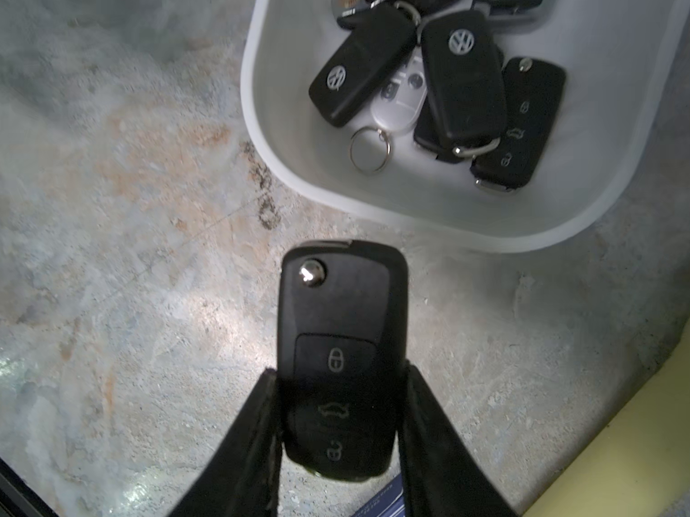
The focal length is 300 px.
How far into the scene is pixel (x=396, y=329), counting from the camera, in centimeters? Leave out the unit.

8.0

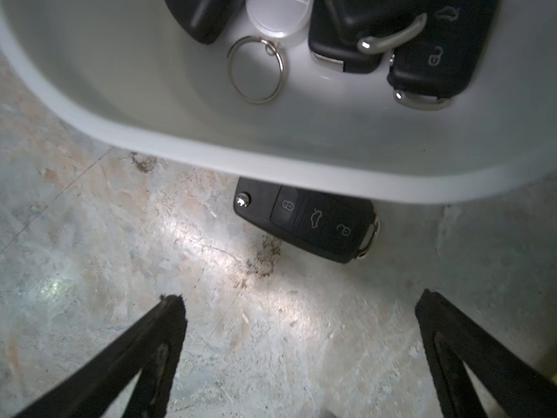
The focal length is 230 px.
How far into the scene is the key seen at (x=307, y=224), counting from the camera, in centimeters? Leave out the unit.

11.0

